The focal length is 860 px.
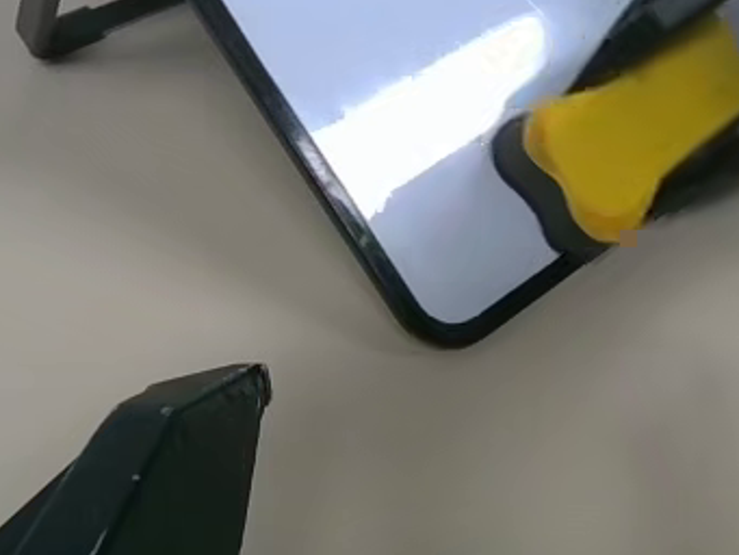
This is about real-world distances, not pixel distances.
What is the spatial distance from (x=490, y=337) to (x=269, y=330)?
0.044 meters

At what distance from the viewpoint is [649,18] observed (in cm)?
15.8

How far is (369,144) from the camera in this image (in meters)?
0.167

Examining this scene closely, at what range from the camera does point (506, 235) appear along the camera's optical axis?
0.172 meters

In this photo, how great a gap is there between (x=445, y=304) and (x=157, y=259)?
60 mm

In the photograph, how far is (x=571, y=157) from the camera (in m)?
0.163

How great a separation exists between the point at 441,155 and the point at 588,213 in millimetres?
31

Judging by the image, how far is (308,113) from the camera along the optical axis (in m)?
0.165

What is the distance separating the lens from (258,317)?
174mm

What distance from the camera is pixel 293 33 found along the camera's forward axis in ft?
0.547

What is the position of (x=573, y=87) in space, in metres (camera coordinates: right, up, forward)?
(0.041, 0.038, 0.171)

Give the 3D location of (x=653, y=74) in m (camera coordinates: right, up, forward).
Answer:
(0.056, 0.040, 0.167)

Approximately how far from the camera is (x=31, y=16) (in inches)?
7.72

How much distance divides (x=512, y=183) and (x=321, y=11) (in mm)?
50

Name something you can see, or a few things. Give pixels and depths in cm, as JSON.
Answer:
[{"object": "yellow eraser", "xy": [651, 128], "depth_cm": 16.5}]
